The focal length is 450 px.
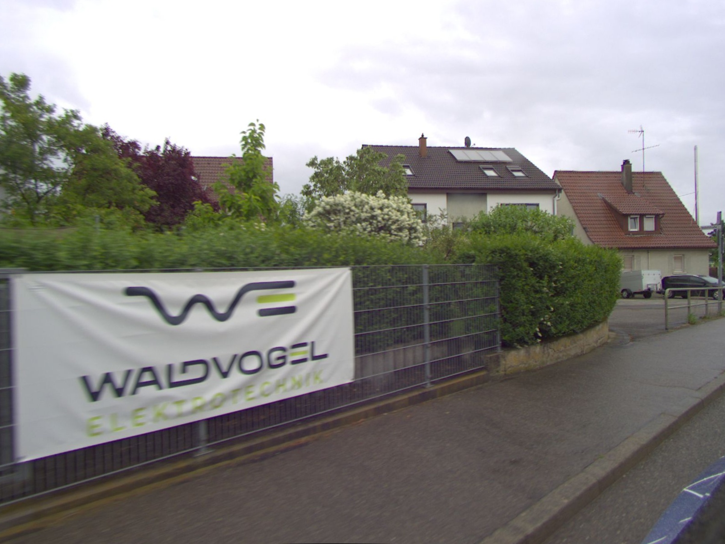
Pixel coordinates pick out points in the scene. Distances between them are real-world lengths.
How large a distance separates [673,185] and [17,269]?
1749 inches

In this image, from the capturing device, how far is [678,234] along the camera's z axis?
3418 cm

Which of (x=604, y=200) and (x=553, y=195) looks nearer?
(x=553, y=195)

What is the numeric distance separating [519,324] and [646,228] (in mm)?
33764

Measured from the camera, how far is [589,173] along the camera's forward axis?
36779 mm

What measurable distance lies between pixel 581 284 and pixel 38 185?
451 inches

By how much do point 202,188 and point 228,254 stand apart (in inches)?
530

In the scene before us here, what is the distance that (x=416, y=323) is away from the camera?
5.44 m

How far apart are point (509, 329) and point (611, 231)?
32.0m

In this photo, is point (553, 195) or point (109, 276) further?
point (553, 195)

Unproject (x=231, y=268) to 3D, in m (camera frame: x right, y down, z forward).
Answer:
(-1.06, -0.03, 3.57)

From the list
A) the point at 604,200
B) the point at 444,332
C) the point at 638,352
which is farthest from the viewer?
the point at 604,200

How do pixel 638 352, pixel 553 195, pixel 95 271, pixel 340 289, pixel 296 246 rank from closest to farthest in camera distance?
1. pixel 95 271
2. pixel 340 289
3. pixel 296 246
4. pixel 638 352
5. pixel 553 195

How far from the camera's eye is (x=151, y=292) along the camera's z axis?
2.84 meters

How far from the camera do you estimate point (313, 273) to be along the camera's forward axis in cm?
379

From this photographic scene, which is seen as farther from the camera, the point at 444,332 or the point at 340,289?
the point at 444,332

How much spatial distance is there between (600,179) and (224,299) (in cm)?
3939

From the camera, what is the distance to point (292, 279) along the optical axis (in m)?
3.60

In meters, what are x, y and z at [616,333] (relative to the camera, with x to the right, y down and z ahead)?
(5.47, 1.28, 10.09)

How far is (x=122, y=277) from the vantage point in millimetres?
2744

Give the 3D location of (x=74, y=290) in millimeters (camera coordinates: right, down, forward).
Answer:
(-1690, 107, 2552)

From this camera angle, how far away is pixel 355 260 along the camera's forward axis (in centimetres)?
489

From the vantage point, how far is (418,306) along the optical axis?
5.37 meters
